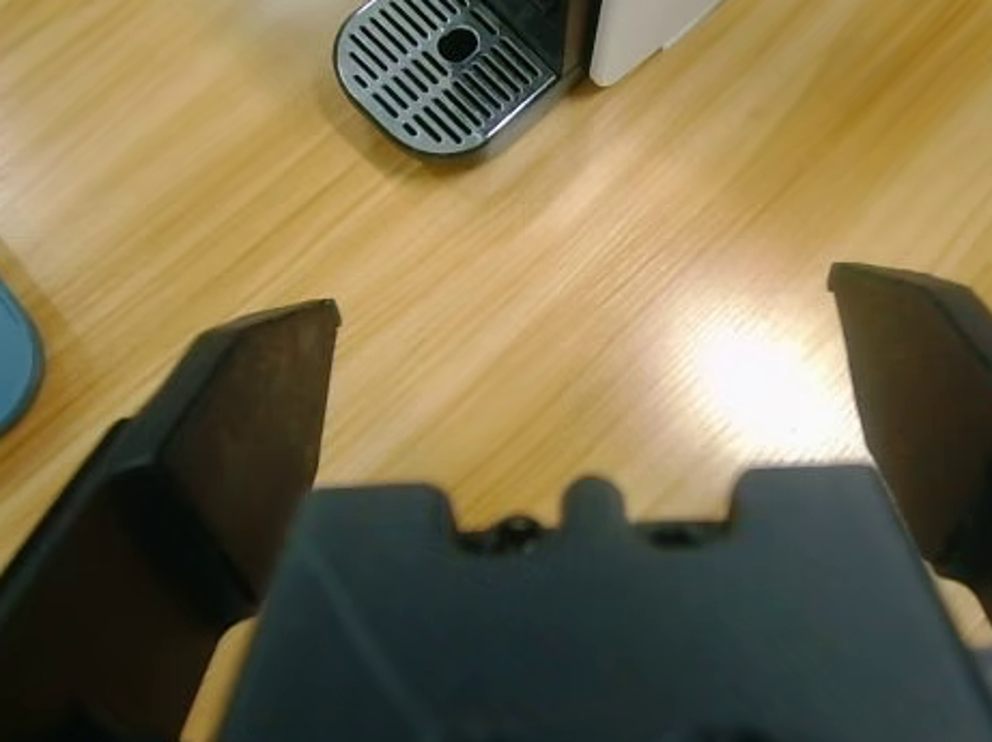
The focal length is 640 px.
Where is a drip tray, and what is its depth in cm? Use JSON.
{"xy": [433, 65], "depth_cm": 29.0}
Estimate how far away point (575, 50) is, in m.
0.28
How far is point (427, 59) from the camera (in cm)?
29.0
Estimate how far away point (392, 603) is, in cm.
5.0
